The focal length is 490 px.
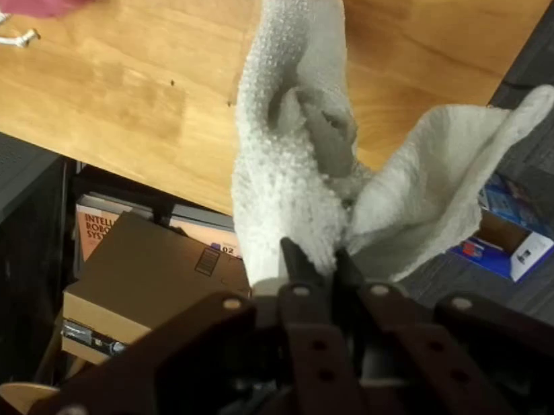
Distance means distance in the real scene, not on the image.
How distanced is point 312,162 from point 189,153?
423 millimetres

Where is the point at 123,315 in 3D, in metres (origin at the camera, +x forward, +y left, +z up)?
(0.924, 0.296, -0.209)

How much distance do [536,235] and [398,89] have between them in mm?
1278

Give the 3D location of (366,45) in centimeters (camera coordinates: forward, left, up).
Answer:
(46.3, -8.0, 14.9)

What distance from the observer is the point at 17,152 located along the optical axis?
1.45 m

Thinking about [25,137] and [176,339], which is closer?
[176,339]

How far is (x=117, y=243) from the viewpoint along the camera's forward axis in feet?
3.39

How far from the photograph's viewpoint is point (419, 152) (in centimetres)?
17.8

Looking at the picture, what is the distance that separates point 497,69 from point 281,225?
373 mm

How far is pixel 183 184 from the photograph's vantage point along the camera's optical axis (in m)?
0.60

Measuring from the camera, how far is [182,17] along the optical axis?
476mm

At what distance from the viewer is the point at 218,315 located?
0.375ft

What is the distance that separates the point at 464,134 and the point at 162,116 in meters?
0.42

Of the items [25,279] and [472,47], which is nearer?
[472,47]

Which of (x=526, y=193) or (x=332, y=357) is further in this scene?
(x=526, y=193)

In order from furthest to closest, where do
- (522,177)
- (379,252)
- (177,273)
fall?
(522,177), (177,273), (379,252)

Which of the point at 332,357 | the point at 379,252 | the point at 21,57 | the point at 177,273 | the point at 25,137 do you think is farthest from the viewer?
the point at 177,273

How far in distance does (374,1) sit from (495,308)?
1.228ft

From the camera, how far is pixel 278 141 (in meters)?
0.17

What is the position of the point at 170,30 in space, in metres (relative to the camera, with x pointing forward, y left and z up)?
(0.486, 0.107, 0.179)

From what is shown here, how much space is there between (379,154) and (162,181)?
0.26 metres

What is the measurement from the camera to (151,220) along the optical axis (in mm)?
1111

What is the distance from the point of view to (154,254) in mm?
1041
